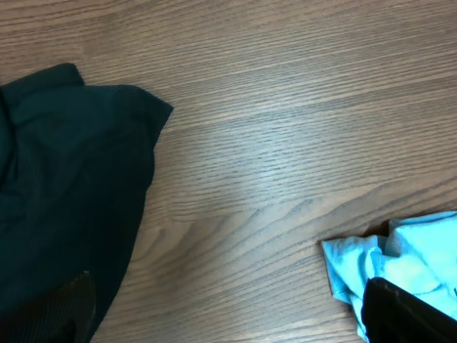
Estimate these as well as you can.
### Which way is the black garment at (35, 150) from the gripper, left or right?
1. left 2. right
1

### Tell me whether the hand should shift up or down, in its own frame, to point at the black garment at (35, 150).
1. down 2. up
1

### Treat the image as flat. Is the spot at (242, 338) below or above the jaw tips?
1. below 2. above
1

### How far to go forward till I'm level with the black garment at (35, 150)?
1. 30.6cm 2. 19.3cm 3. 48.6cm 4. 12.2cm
2

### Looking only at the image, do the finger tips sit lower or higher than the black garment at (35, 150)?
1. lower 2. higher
1

